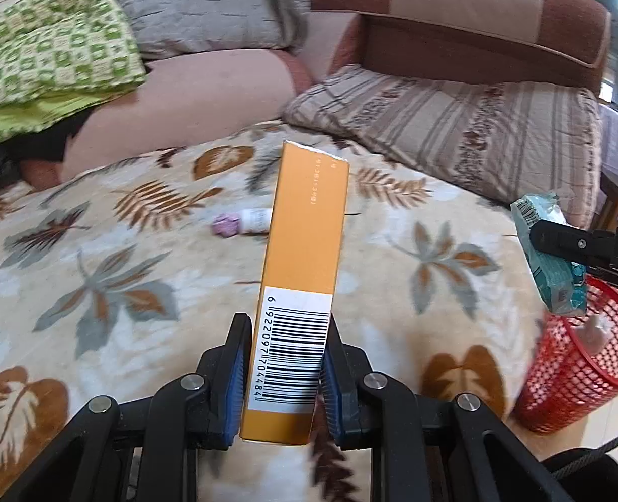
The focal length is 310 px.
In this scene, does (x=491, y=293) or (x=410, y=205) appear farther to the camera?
(x=410, y=205)

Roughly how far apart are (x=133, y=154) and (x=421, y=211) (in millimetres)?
569

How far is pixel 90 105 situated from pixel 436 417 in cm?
69.7

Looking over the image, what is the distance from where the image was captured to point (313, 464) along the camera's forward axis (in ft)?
0.550

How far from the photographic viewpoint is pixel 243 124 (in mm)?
706

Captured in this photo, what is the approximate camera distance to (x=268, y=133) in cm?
68.4

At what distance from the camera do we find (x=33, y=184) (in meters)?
0.443

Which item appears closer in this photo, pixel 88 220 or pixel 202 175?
pixel 88 220

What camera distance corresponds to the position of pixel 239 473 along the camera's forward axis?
0.508 feet

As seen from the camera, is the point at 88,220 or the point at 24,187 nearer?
the point at 88,220

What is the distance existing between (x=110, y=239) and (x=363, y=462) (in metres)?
0.358

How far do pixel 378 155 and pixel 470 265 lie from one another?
32.7 cm

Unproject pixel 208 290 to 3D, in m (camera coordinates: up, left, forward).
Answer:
(-0.039, 0.097, 0.288)

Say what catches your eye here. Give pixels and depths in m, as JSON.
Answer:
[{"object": "leaf-print blanket", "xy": [34, 289], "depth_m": 0.237}, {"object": "upright orange box", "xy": [300, 279], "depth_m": 0.095}]

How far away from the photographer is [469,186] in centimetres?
51.1

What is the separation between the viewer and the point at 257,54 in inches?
28.97

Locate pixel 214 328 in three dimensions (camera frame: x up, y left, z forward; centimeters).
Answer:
(-6.7, 8.0, 25.0)

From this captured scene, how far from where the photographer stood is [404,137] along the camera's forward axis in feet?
1.952
